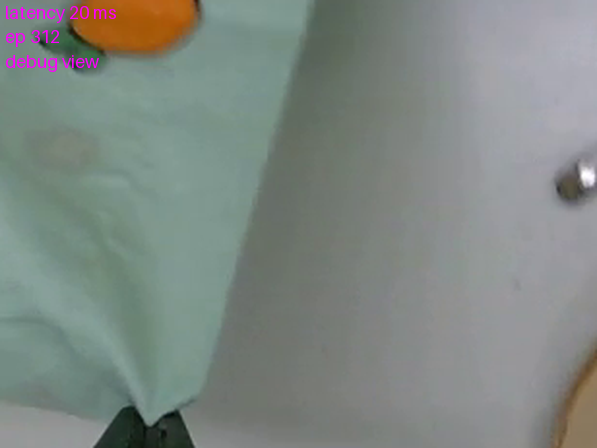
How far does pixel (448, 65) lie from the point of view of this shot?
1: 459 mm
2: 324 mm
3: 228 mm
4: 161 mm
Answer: 2
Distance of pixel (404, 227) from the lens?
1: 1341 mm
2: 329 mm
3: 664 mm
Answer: 2
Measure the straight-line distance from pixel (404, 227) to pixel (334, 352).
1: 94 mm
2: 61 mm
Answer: 2
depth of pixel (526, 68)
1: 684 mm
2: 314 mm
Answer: 2
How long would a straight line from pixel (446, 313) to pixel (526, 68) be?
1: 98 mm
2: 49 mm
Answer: 1
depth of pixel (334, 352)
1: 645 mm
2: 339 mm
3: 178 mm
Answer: 2
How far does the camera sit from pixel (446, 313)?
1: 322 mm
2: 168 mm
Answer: 1
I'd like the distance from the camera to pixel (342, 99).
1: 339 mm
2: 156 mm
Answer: 1
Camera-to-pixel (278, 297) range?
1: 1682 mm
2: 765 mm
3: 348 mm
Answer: 3
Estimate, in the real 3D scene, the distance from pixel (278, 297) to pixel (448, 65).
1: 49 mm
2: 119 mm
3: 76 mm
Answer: 2
